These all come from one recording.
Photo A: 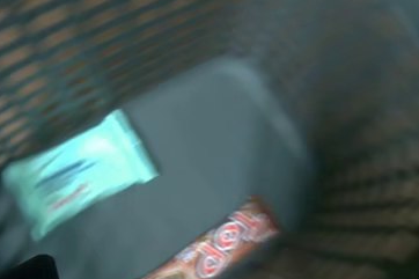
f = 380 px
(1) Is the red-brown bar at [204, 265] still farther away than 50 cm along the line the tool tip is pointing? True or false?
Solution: False
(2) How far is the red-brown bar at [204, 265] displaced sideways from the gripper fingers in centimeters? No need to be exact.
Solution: left 3
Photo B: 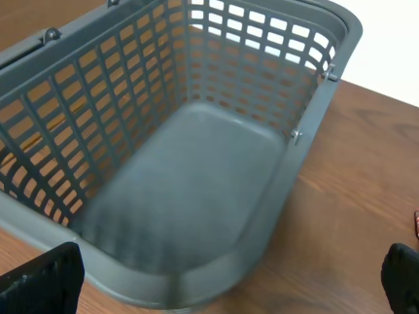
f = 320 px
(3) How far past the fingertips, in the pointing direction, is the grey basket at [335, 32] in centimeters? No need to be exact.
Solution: 38
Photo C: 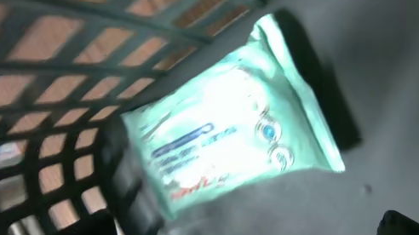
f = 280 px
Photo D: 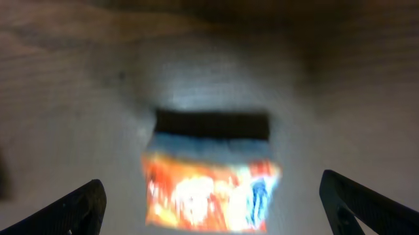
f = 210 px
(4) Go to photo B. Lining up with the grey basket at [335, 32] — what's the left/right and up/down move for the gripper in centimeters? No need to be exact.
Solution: right 14 and up 3
